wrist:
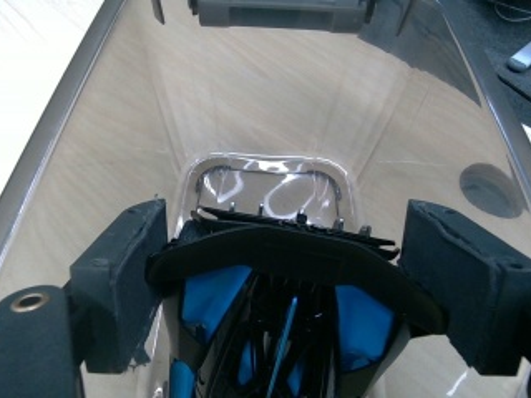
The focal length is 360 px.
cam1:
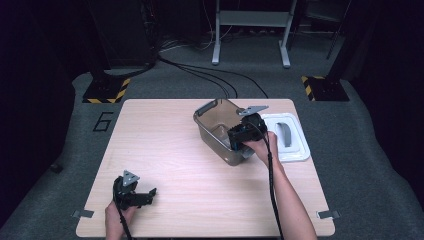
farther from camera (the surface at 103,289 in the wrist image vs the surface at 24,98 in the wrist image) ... surface at 24,98 in the wrist image
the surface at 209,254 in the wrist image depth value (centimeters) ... 8
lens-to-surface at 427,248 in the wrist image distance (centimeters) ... 9
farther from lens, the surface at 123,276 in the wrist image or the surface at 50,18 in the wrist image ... surface at 50,18 in the wrist image
